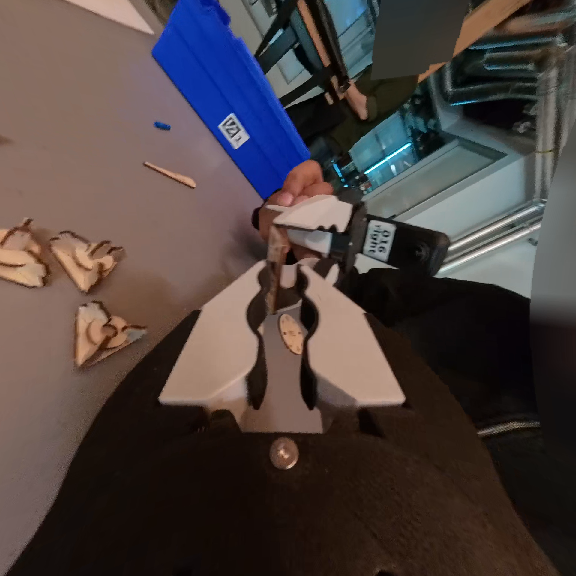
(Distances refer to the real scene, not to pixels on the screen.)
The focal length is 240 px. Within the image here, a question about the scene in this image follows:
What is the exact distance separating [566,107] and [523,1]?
3.044 ft

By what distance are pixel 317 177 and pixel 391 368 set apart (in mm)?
212

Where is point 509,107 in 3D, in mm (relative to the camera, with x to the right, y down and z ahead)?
(2553, -2077, 2781)

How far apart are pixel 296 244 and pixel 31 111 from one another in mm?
208

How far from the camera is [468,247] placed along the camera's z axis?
2.887 m

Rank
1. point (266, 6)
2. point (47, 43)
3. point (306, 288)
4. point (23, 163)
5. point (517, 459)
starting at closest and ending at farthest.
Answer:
point (306, 288), point (23, 163), point (47, 43), point (517, 459), point (266, 6)

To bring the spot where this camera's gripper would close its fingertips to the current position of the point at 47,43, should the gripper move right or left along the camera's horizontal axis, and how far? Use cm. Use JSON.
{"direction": "left", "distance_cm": 18.5}

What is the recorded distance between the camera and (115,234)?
160mm

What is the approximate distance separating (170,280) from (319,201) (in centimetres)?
12.4

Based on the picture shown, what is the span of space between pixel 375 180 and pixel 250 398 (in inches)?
211.51

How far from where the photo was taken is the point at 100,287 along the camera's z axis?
0.137 m

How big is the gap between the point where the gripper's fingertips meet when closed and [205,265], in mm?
106

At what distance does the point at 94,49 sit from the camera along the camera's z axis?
23.3cm

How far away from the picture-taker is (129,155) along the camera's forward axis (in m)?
0.205

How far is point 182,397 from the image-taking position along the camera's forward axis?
6.4 centimetres

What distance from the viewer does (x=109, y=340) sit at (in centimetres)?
11.3

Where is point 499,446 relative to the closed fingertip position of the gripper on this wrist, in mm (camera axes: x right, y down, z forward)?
(192, 158, 66)

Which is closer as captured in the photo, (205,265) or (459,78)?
(205,265)

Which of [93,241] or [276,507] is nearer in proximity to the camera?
[276,507]

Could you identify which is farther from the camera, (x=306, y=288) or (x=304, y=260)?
(x=304, y=260)

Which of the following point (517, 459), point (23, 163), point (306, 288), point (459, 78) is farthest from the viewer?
point (459, 78)

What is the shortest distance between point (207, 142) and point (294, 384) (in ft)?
1.168

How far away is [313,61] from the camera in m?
1.287

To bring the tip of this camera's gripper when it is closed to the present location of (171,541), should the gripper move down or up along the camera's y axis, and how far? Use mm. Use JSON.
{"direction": "down", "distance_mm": 56}

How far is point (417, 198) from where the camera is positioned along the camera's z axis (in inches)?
128.01

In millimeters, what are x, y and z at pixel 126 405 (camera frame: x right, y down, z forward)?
(-42, 30, 63)

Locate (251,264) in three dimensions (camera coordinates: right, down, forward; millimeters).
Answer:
(-45, -29, 301)
